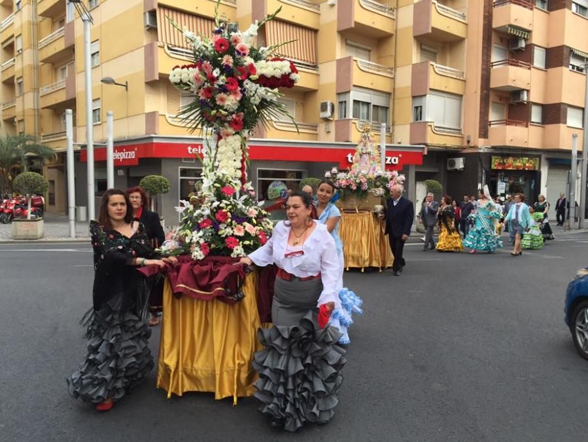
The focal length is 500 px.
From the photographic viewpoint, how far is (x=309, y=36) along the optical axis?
84.1ft

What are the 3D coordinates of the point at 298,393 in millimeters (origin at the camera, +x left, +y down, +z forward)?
(-33, 1245, 3633)

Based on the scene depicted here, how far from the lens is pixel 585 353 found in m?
5.21

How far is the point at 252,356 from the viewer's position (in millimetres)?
4150

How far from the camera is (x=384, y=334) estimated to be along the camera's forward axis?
6.00 metres

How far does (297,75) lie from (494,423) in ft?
10.7

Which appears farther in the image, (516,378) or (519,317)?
(519,317)

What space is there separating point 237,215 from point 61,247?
12599mm

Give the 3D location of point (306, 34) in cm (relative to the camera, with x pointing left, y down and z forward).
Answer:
(-63, -941, 2549)

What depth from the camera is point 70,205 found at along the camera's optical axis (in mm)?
17613

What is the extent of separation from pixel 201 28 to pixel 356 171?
15318 millimetres

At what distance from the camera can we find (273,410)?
359 centimetres

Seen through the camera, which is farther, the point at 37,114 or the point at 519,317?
the point at 37,114

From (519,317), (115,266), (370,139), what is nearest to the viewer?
(115,266)

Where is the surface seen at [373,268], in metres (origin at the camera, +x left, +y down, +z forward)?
(-1.73, 1.03, 10.92)

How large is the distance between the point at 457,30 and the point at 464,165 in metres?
7.12

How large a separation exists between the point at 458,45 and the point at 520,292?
22.3 m

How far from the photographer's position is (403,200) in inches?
390

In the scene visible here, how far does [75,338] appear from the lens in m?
5.71

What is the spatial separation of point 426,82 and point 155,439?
24.6m

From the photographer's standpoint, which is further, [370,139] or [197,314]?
[370,139]

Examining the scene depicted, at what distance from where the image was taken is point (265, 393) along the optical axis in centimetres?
367

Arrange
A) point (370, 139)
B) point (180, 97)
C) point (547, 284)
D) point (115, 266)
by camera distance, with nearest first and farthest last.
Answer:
point (115, 266)
point (547, 284)
point (370, 139)
point (180, 97)
